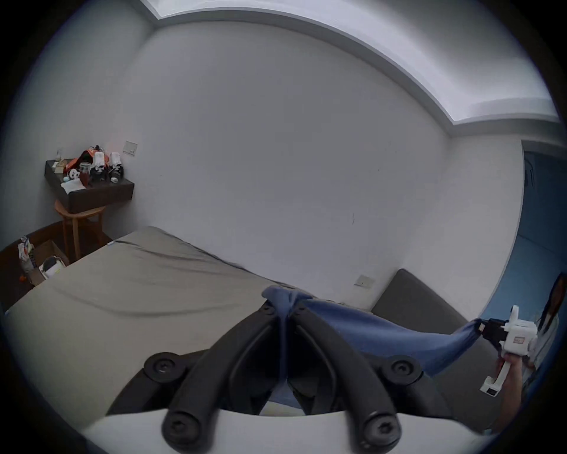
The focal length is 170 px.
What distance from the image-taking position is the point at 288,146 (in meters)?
0.95

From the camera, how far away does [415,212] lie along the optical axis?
3.581 ft

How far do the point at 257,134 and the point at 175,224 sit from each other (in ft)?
2.74

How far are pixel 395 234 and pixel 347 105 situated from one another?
1.01 m

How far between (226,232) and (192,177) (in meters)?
0.43

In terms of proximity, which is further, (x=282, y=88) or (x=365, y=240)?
(x=365, y=240)

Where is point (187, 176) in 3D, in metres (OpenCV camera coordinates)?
(-0.638, -0.337, 0.968)

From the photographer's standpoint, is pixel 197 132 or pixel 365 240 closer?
pixel 197 132

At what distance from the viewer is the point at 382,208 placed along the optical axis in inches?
42.27

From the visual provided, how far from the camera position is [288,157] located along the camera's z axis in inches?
38.16

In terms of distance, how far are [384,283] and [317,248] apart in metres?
0.74

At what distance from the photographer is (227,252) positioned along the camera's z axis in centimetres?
111.4

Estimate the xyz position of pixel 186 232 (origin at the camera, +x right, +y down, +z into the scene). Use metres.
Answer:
(-0.692, 0.034, 1.065)

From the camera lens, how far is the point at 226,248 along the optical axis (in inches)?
43.53

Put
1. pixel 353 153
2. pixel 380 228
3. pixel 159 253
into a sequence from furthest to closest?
1. pixel 380 228
2. pixel 353 153
3. pixel 159 253

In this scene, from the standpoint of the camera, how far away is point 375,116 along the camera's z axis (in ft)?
2.94

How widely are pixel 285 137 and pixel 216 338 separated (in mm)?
1108

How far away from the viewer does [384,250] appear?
3.813 ft

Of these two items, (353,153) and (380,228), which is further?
(380,228)

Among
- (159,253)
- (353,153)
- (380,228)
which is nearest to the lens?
(159,253)

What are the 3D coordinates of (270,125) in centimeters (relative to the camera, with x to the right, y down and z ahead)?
(-8.2, -62.8, 91.0)

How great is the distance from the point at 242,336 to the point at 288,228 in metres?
1.02

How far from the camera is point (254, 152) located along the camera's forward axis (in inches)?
37.54
